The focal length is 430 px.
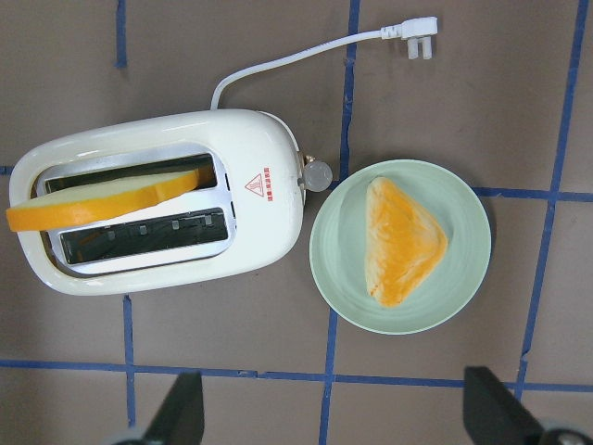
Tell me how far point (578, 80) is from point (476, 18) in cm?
13.1

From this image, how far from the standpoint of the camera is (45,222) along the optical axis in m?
0.25

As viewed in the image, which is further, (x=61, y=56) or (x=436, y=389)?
(x=436, y=389)

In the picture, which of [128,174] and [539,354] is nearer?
[128,174]

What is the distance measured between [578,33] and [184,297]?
1.713ft

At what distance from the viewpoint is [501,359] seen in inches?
20.67

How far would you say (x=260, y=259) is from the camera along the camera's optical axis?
0.34 m

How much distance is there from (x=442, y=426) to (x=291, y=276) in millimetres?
278

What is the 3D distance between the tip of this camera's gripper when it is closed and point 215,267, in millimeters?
192

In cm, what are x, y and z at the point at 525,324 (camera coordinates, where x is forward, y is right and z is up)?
(51.6, 27.0, -12.6)

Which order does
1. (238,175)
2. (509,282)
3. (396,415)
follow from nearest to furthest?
(238,175) → (509,282) → (396,415)

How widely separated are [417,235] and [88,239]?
1.014 feet

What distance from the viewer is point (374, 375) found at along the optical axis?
52.9 centimetres

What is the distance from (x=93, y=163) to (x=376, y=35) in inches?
11.88

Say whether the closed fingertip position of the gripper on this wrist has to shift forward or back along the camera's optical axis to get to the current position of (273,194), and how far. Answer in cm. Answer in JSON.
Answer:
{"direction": "forward", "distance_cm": 16.2}

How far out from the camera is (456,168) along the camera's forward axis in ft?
1.57

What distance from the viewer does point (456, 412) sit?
21.24 inches

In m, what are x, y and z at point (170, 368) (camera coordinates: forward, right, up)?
(0.527, -0.162, -0.183)

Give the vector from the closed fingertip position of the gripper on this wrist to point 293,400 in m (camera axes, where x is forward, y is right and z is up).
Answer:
(0.377, -0.021, -0.167)

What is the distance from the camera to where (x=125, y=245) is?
0.36 m

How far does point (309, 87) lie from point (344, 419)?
40.5 centimetres

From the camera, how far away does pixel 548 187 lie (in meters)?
0.48

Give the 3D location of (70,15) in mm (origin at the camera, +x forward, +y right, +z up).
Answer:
(444, -241, 214)

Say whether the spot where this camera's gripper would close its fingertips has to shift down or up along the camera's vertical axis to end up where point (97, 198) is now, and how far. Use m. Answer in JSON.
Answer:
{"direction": "up", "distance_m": 0.072}

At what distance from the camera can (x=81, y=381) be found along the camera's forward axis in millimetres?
531

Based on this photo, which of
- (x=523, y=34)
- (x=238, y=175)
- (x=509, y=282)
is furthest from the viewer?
(x=509, y=282)

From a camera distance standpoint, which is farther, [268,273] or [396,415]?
[396,415]
